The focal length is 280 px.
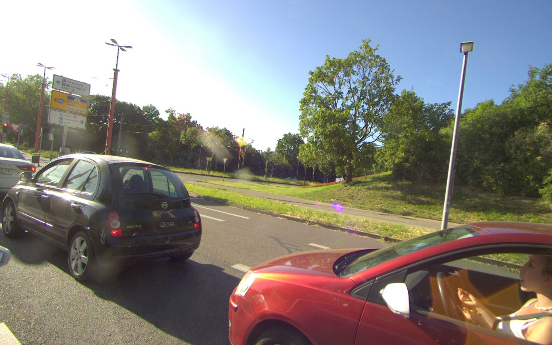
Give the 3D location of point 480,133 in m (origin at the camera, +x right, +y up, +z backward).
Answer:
(13.33, 2.94, -18.64)

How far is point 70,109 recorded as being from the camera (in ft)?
66.1

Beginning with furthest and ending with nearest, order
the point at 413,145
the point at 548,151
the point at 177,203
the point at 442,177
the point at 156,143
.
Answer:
the point at 156,143 → the point at 413,145 → the point at 442,177 → the point at 548,151 → the point at 177,203

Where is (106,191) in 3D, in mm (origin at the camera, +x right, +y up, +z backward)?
(-2093, -133, -3480)

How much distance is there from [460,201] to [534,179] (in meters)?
3.89

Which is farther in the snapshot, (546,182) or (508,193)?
(508,193)

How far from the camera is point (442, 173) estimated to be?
19.4 metres

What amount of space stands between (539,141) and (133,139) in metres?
70.7

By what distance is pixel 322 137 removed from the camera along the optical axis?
20616 millimetres

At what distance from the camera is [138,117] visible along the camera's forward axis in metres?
63.7

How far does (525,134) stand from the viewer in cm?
1813

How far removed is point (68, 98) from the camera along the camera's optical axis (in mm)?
20021

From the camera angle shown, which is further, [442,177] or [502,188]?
[442,177]

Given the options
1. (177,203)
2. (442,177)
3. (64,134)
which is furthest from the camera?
(64,134)

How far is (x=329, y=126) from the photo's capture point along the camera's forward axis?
19599mm

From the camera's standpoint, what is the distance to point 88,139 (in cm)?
6289

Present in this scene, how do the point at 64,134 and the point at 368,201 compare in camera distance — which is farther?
the point at 64,134

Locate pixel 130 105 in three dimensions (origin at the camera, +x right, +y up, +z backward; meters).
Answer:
(-34.09, 16.72, -66.09)

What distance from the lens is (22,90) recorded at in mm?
67658

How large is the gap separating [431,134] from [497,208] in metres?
6.16

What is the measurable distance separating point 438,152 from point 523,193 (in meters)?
5.22

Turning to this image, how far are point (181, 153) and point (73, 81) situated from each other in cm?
5512

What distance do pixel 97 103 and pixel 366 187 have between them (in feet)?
216
